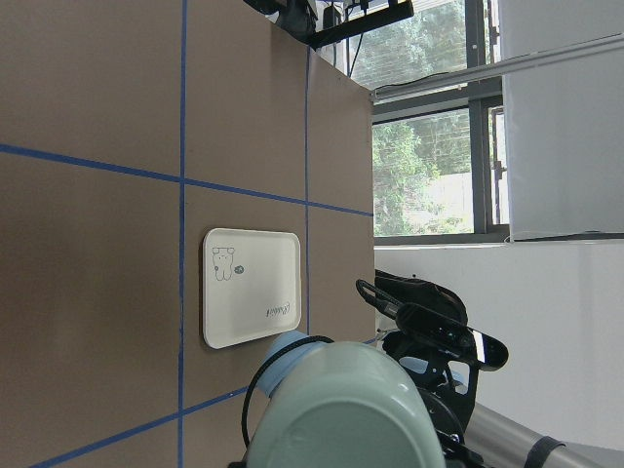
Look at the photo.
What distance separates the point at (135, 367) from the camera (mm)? About 700 mm.
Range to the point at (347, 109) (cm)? I'd estimate 133.3 cm.
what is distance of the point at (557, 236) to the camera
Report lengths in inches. The depth is 85.1 in.
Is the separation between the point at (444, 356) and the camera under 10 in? Nope
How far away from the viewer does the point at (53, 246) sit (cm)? Close to 59.9 cm.
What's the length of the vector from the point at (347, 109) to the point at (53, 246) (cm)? They're about 94.2 cm apart.
